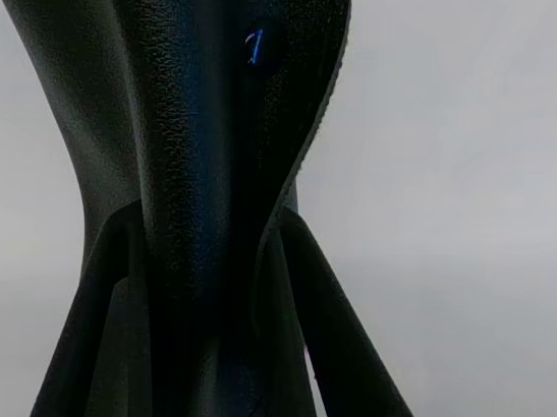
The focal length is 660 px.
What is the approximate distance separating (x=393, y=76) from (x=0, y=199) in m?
0.157

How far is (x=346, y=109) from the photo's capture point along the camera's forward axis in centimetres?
25.5

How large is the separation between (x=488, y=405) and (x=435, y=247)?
57mm

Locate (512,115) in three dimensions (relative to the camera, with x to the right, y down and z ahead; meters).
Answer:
(0.079, -0.032, 0.256)

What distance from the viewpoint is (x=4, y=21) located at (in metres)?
0.257

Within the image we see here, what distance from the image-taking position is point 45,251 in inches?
9.63

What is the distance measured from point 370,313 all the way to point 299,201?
0.047 metres

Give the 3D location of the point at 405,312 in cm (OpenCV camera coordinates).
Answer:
(4.3, 3.7, 24.5)

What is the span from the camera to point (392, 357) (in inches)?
9.55

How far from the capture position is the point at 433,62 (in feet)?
0.847

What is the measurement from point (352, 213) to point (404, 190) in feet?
0.065

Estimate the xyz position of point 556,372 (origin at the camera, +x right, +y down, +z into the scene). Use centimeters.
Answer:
(9.2, 5.6, 24.4)

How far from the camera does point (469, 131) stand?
0.837 ft

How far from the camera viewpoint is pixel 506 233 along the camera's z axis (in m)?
0.250

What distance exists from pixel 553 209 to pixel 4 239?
0.200 m

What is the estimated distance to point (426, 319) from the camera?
0.245 metres

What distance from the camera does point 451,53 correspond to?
0.849ft
